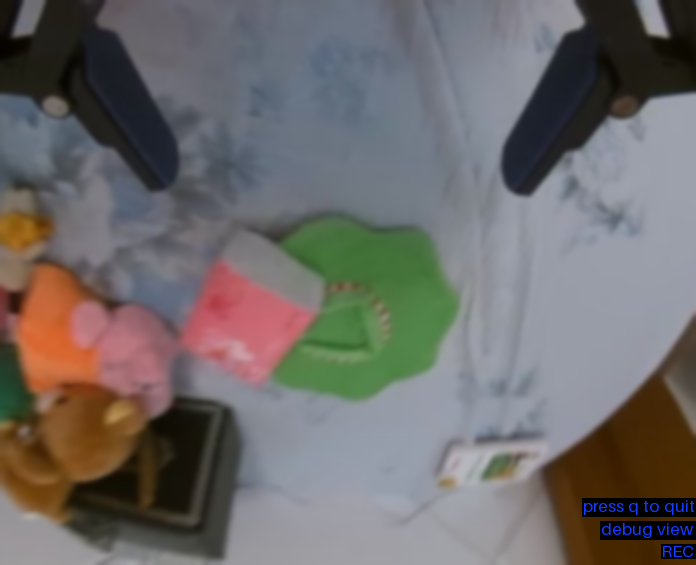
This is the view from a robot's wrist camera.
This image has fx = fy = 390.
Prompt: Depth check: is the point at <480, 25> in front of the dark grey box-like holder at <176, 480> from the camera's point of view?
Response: Yes.

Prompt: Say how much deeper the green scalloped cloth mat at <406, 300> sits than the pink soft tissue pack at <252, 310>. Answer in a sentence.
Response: The front-to-back separation from the pink soft tissue pack at <252, 310> back to the green scalloped cloth mat at <406, 300> is 74 mm.

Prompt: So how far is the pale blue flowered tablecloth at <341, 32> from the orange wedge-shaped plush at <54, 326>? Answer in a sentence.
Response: The Euclidean distance from the pale blue flowered tablecloth at <341, 32> to the orange wedge-shaped plush at <54, 326> measures 363 mm.

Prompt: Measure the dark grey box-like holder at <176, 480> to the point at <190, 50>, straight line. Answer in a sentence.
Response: The distance from the dark grey box-like holder at <176, 480> to the point at <190, 50> is 412 mm.

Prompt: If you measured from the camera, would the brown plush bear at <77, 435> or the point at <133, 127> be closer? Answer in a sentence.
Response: Of the brown plush bear at <77, 435> and the point at <133, 127>, the one in front from the camera's view is the point at <133, 127>.

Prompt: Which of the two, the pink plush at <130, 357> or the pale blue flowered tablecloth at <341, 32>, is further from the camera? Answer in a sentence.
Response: Between the pink plush at <130, 357> and the pale blue flowered tablecloth at <341, 32>, the greater distance from the camera belongs to the pink plush.

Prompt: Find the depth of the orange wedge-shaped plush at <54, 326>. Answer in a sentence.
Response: The distance between the lens and the orange wedge-shaped plush at <54, 326> is 306 mm.

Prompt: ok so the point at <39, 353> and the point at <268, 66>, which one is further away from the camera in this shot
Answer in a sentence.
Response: Depth comparison of the point at <39, 353> and the point at <268, 66>: the farther is the point at <39, 353>.

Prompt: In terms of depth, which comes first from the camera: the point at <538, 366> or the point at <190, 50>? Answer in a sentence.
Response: Between the point at <538, 366> and the point at <190, 50>, the one more in the foreground is the point at <190, 50>.

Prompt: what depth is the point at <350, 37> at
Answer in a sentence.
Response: The depth at the point at <350, 37> is 240 mm.

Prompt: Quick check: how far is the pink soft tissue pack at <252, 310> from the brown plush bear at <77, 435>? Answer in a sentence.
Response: The direct distance between the pink soft tissue pack at <252, 310> and the brown plush bear at <77, 435> works out to 211 mm.

